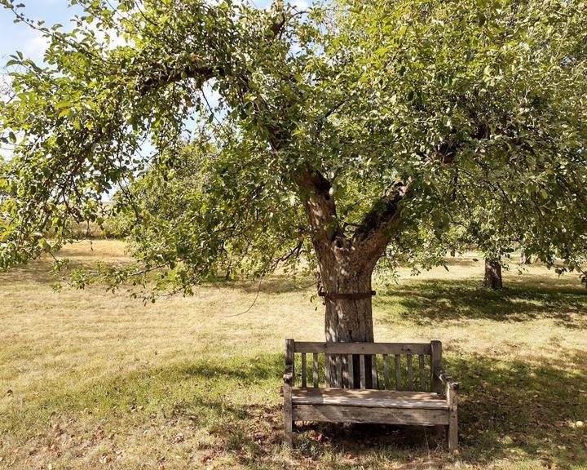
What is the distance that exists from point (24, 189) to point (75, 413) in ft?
14.0

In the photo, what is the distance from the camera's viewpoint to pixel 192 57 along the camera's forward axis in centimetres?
468

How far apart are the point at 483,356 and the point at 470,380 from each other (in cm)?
219

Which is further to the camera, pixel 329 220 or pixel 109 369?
pixel 109 369

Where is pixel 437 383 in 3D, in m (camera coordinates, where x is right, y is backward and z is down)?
(2.19, -6.46, 2.26)

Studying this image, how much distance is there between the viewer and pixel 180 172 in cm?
738

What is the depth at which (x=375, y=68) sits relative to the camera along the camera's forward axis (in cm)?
541

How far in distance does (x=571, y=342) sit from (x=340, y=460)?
10.0m

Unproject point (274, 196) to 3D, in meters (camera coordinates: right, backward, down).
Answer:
(-0.21, -4.57, -0.42)

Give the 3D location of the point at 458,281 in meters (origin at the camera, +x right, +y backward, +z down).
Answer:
(9.12, -23.47, 2.59)

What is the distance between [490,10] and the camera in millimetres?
4668

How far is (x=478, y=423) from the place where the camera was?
274 inches

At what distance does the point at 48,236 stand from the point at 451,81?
5888 millimetres

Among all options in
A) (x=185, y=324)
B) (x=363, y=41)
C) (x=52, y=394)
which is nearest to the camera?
(x=363, y=41)

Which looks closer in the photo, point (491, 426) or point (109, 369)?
point (491, 426)

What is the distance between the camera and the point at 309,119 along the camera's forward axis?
4582 millimetres

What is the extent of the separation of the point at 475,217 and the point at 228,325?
29.7ft

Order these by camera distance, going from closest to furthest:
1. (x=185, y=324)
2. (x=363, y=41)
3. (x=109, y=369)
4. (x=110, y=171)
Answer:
(x=110, y=171) < (x=363, y=41) < (x=109, y=369) < (x=185, y=324)

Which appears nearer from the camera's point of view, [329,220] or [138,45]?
[138,45]

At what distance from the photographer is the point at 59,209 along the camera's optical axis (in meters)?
5.63

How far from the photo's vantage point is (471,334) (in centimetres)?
1325

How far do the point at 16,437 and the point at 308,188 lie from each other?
5762mm

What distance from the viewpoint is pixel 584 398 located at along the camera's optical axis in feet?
27.0
